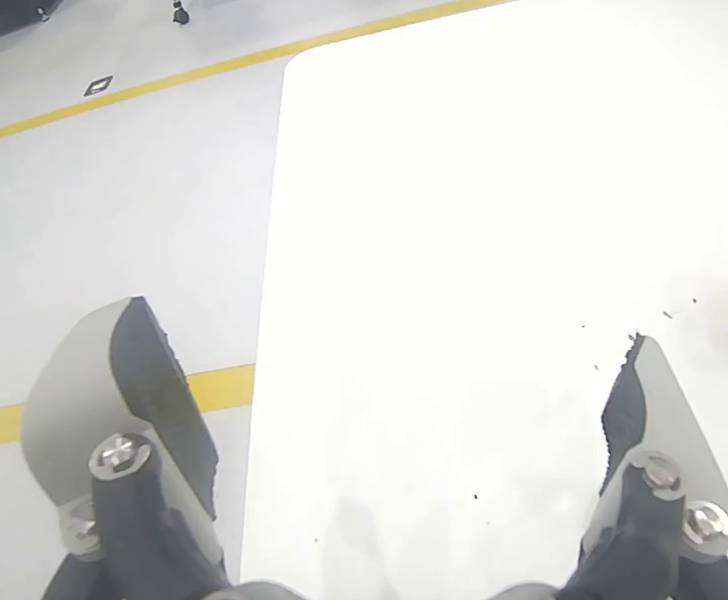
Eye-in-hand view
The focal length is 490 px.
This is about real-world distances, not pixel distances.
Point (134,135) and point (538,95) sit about 1.96 meters from each other.
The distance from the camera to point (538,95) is 0.36 meters.
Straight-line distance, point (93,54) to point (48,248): 1.49 meters.
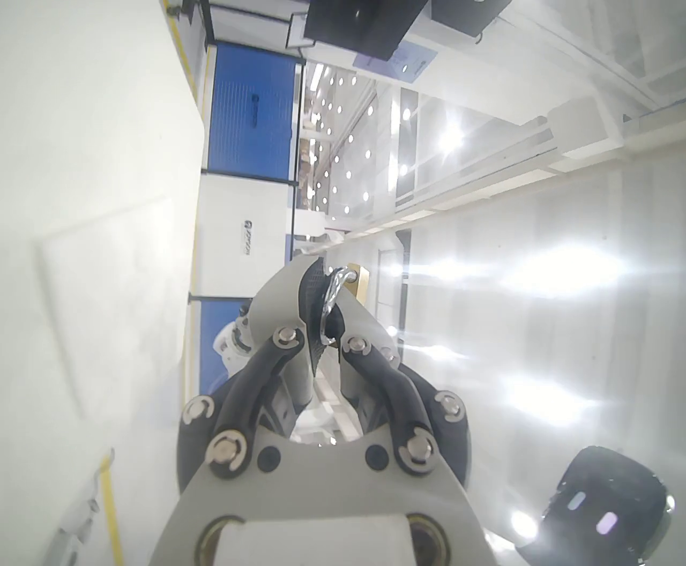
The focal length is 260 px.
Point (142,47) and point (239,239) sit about 2.90 meters from each other.
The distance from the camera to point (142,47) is 0.29 meters.
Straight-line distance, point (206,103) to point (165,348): 3.32 meters.
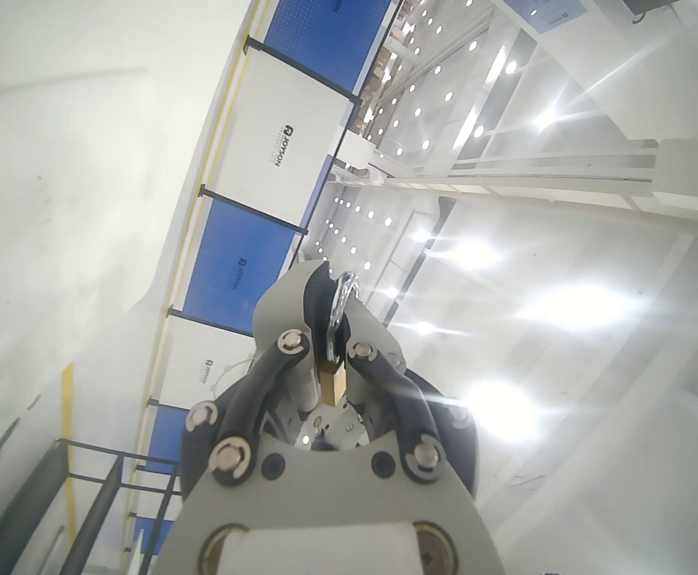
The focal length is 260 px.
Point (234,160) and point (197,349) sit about 2.47 meters from each other.
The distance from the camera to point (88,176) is 0.22 meters.
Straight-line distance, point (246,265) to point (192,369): 1.77 meters.
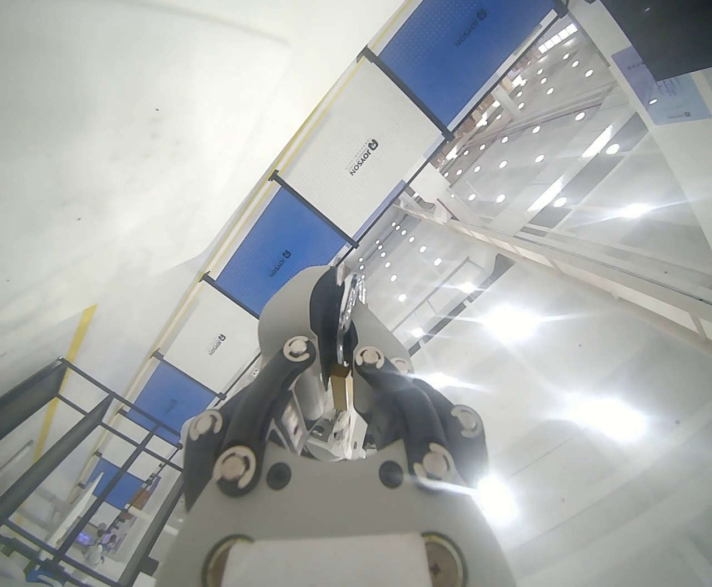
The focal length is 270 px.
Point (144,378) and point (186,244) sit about 4.69 meters from each other.
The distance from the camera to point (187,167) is 0.26 meters.
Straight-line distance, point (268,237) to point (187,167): 3.04 meters.
